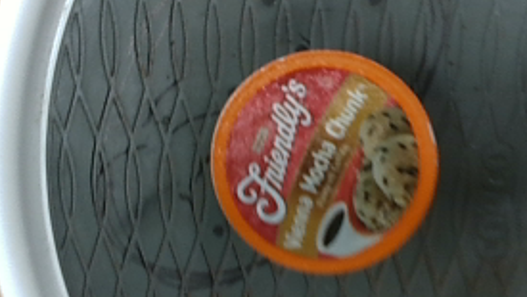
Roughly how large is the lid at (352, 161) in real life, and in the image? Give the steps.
Real size ≈ 5.0 cm
Edges: (213, 161), (437, 161)
Apparent size = 437 - 213 = 224 px
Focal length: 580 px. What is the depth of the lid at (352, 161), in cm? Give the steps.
Distance = focal length · real size / apparent size = 580 · 5.0 / 224 = 12.9 cm
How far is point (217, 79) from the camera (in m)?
0.171
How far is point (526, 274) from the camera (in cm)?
18.1
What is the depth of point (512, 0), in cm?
16.4
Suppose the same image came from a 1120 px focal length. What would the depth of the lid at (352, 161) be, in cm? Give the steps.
Distance = focal length · real size / apparent size = 1120 · 5.0 / 224 = 25.0 cm
